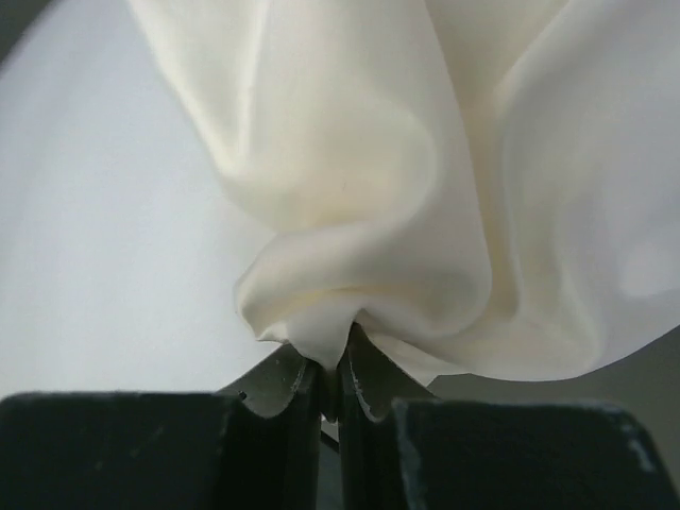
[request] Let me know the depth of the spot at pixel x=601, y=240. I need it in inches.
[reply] 7.5 inches
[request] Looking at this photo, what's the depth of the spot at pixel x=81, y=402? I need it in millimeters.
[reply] 33 millimeters
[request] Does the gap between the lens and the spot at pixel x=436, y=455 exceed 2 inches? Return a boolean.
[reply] false
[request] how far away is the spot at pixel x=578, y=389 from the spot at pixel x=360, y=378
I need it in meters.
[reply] 0.262 meters
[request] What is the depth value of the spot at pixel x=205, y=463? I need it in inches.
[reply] 1.2 inches
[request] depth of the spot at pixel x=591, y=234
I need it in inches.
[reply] 7.6 inches
